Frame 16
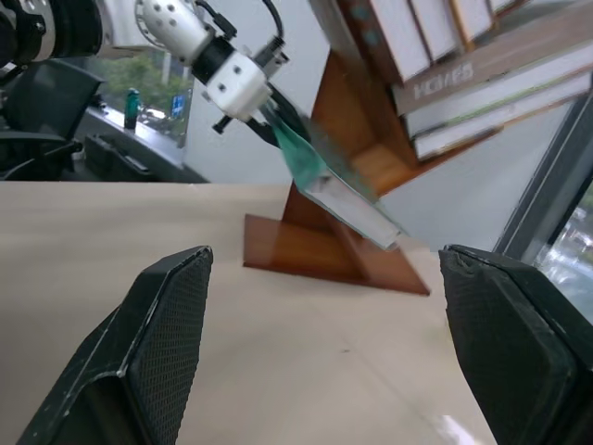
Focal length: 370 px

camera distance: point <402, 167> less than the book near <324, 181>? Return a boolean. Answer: false
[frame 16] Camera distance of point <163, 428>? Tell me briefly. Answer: Point <163, 428> lies at roughly 67 millimetres from the camera.
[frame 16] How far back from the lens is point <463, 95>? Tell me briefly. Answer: Point <463, 95> has a depth from the camera of 409 millimetres.
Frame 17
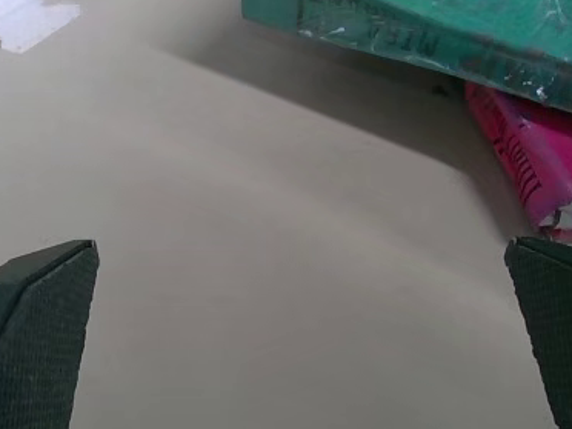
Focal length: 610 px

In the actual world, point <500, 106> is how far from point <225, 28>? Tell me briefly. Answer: The vector from point <500, 106> to point <225, 28> has a length of 109 millimetres.
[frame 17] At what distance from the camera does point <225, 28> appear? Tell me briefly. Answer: The z-distance from the camera to point <225, 28> is 239 millimetres.
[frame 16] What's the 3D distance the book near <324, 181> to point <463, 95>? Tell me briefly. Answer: distance from the book near <324, 181> to point <463, 95> is roughly 194 millimetres
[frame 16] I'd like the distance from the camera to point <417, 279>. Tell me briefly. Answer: The depth of point <417, 279> is 540 millimetres.
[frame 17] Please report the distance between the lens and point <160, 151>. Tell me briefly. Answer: From where the picture was taken, point <160, 151> is about 195 millimetres away.
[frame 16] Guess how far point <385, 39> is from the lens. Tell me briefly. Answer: Relative to the camera, point <385, 39> sits at a depth of 323 millimetres.
